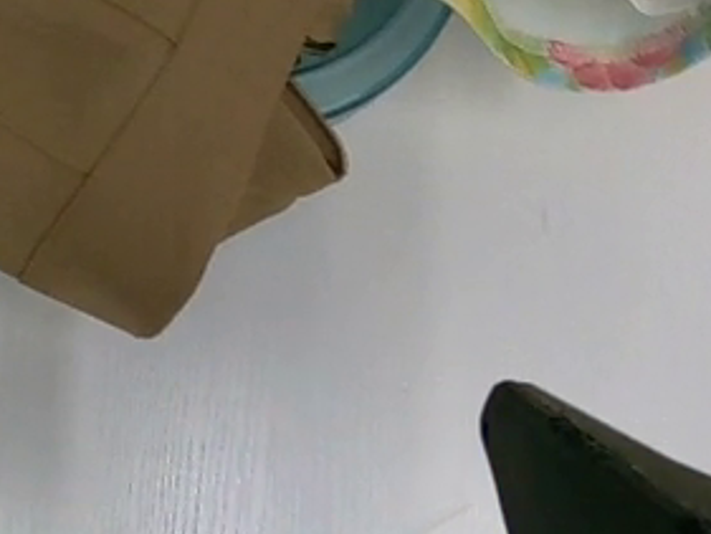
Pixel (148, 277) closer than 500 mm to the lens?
Yep
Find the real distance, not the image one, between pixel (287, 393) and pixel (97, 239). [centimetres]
I'd say 13.6 cm.
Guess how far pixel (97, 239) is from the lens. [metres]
That's 0.243 m.
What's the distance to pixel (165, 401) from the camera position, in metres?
About 0.345 m.
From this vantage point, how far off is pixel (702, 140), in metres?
The depth is 0.440 m.
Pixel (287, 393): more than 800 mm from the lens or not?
Nope
